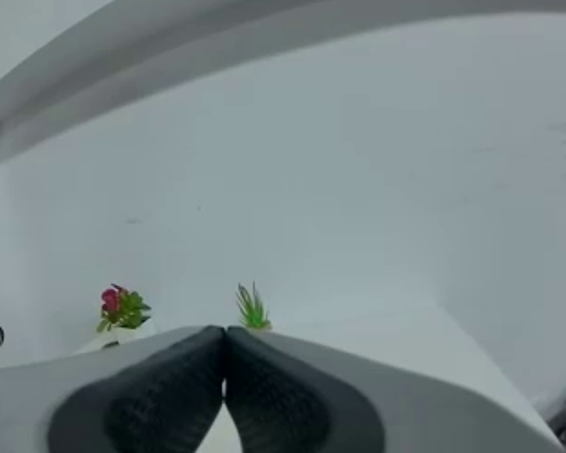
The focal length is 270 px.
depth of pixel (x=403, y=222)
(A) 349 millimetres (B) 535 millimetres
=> B
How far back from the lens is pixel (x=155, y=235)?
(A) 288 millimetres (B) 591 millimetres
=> B
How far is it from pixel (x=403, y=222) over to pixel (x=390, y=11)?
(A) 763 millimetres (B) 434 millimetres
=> B
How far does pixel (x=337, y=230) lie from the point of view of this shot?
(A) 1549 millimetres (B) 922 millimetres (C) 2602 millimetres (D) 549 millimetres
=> D
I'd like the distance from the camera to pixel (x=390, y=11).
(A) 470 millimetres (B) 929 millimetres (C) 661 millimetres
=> A
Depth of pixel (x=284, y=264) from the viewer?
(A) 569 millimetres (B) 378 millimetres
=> A
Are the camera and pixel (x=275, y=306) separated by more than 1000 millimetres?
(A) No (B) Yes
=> A
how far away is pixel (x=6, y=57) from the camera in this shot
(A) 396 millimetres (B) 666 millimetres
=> A
